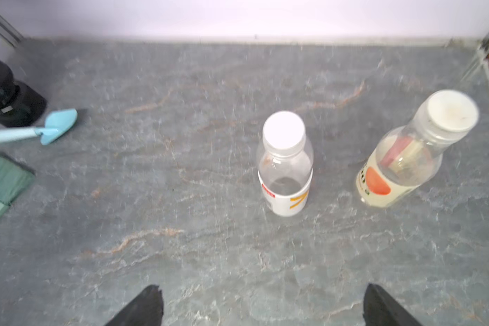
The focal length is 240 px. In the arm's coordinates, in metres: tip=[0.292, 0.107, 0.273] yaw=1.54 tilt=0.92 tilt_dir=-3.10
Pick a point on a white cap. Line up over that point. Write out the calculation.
White cap: pixel (453, 110)
Spot straight below the gripper: (280, 293)
Gap right in the image ≈ 0.153 m
Gap up in the image ≈ 0.130 m
Image right, in the arm's axes = (cos(yaw), sin(yaw)) = (cos(1.54), sin(1.54)) = (0.031, 1.000)
Image up, in the arm's axes = (-sin(yaw), cos(yaw)) = (-1.000, 0.031)
Move = gap right · image right + gap up · image up = 0.153 · (0.031, 1.000) + 0.130 · (-1.000, 0.031) = (-0.125, 0.157) m
Target = tip + move = (0.292, 0.107) + (-0.125, 0.157) = (0.167, 0.264) m
Length of the move = √((-0.125)² + 0.157²) = 0.201 m
Lined up already (within 0.02 m)? 0.201 ≥ 0.02, so no
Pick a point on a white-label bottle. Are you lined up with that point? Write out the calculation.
White-label bottle: pixel (285, 177)
Spot straight below the gripper: (280, 293)
Gap right in the image ≈ 0.013 m
Gap up in the image ≈ 0.103 m
Image right, in the arm's axes = (cos(yaw), sin(yaw)) = (cos(1.54), sin(1.54)) = (0.031, 1.000)
Image up, in the arm's axes = (-sin(yaw), cos(yaw)) = (-1.000, 0.031)
Move = gap right · image right + gap up · image up = 0.013 · (0.031, 1.000) + 0.103 · (-1.000, 0.031) = (-0.103, 0.016) m
Target = tip + move = (0.292, 0.107) + (-0.103, 0.016) = (0.189, 0.123) m
Length of the move = √((-0.103)² + 0.016²) = 0.104 m
Lined up (within 0.02 m)? 0.104 ≥ 0.02, so no
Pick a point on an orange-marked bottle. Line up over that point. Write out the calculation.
Orange-marked bottle: pixel (396, 167)
Spot straight below the gripper: (280, 293)
Gap right in the image ≈ 0.133 m
Gap up in the image ≈ 0.117 m
Image right, in the arm's axes = (cos(yaw), sin(yaw)) = (cos(1.54), sin(1.54)) = (0.031, 1.000)
Image up, in the arm's axes = (-sin(yaw), cos(yaw)) = (-1.000, 0.031)
Move = gap right · image right + gap up · image up = 0.133 · (0.031, 1.000) + 0.117 · (-1.000, 0.031) = (-0.113, 0.137) m
Target = tip + move = (0.292, 0.107) + (-0.113, 0.137) = (0.179, 0.244) m
Length of the move = √((-0.113)² + 0.137²) = 0.178 m
Lined up already (within 0.02 m)? 0.178 ≥ 0.02, so no
